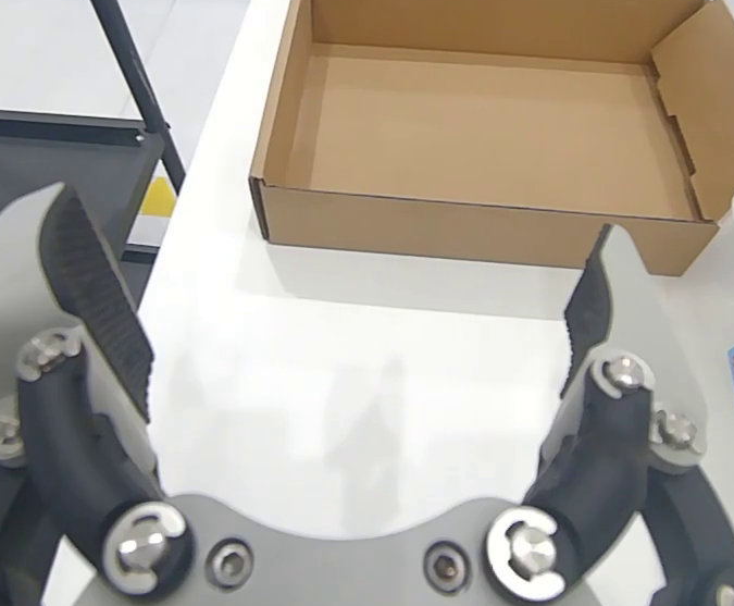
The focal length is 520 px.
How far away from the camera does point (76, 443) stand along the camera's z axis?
75 millimetres

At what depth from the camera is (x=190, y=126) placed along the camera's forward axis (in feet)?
3.611

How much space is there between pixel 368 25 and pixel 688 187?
0.269m

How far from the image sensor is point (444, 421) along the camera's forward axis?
11.98 inches

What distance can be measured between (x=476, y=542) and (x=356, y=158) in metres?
0.330

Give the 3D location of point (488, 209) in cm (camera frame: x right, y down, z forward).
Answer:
(6.7, -5.1, 28.9)

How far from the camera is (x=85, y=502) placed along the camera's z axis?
0.071 metres

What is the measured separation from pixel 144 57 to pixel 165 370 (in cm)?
117.5

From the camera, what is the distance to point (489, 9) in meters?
0.388

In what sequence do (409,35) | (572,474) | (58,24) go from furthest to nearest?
(58,24)
(409,35)
(572,474)

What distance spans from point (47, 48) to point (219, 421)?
53.42 inches

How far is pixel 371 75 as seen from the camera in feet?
1.328

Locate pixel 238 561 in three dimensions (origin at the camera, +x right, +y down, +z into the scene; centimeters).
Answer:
(-1.6, 3.2, 6.8)

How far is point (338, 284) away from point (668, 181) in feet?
0.829

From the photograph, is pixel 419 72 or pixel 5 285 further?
pixel 419 72

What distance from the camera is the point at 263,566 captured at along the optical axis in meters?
0.066

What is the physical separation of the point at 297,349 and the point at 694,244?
0.764 feet

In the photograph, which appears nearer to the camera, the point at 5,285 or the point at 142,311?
the point at 5,285

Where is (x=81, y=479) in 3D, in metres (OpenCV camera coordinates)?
(-0.039, 0.025, 0.072)

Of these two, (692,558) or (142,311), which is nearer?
(692,558)

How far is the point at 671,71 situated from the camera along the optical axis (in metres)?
0.403

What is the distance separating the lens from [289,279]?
1.081 ft

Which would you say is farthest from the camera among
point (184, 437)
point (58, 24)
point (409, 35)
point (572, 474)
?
point (58, 24)
